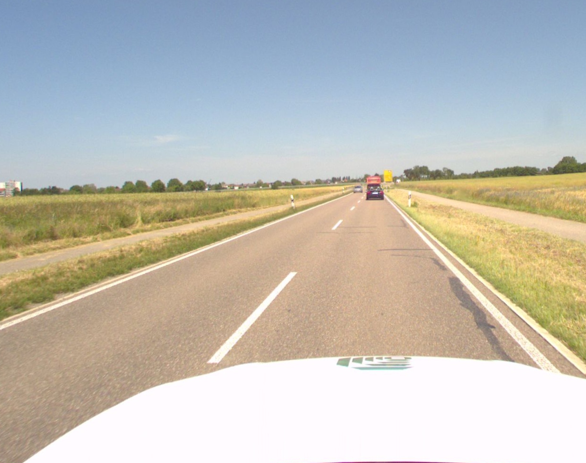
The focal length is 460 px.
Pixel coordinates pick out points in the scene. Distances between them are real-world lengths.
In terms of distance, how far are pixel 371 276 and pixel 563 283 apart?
291cm

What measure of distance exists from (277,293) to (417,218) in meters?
13.2

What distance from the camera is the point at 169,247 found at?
39.3 ft

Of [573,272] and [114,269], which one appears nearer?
[573,272]

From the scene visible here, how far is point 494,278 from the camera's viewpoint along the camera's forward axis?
684 centimetres

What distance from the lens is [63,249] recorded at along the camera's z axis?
1616 centimetres

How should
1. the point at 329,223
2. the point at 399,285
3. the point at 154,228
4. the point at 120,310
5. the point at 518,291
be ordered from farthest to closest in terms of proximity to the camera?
1. the point at 154,228
2. the point at 329,223
3. the point at 399,285
4. the point at 120,310
5. the point at 518,291

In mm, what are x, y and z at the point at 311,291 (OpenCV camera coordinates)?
(327, 846, 6841)

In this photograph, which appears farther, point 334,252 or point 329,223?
point 329,223

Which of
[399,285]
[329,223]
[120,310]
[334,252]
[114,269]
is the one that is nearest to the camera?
[120,310]

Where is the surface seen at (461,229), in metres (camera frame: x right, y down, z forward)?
(5.34, -0.04, 13.81)

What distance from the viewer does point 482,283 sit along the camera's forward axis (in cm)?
663

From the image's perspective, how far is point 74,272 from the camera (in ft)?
29.3

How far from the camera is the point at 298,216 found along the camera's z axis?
23.9m

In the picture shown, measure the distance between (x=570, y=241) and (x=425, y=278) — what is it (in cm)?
596

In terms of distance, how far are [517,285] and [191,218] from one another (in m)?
23.9

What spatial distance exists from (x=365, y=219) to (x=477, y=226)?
584 cm

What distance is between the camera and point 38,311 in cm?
649

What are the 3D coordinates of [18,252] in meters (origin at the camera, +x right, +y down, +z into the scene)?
(-7.70, 0.51, 14.92)

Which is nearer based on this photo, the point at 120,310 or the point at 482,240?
the point at 120,310

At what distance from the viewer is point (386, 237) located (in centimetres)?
1295

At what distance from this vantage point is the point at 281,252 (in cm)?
1075

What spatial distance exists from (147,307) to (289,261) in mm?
3637
